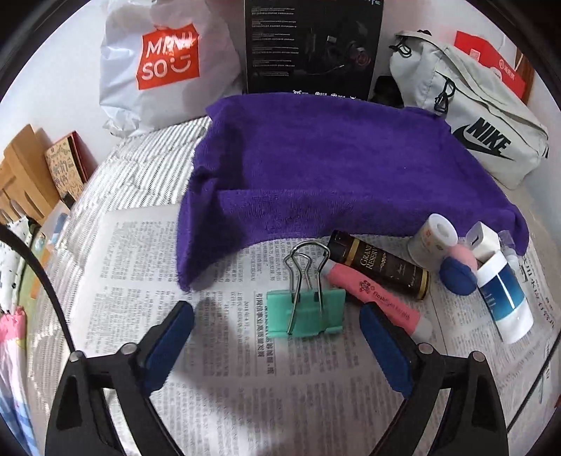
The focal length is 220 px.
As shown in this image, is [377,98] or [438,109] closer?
[438,109]

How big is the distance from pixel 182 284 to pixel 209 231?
0.03 meters

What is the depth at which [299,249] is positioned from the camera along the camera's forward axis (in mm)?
142

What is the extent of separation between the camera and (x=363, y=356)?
102mm

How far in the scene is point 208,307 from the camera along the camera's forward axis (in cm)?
12.0

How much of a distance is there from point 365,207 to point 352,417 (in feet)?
0.40

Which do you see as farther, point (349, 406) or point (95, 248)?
point (95, 248)

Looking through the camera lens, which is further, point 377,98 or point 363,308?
point 377,98

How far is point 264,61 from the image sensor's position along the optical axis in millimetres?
240

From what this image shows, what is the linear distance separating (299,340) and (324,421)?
0.05 meters

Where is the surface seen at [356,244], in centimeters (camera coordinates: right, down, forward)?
(5.1, 0.0, 13.2)

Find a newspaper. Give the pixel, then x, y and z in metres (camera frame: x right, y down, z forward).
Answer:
(245,379), at (-0.016, 0.071, 0.096)

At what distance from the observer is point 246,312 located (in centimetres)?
11.9

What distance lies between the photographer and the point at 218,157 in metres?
0.15

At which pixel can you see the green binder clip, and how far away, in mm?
(305, 309), 106 mm

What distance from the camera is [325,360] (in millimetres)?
102

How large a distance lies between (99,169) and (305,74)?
1.127ft

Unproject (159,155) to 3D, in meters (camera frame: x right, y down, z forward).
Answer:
(-0.144, -0.108, 0.218)

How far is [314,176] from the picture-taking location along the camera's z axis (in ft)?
0.59

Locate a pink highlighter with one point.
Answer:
[376,297]

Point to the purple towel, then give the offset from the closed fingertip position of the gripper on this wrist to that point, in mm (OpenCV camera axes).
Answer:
[337, 168], offset (56, -105, 56)
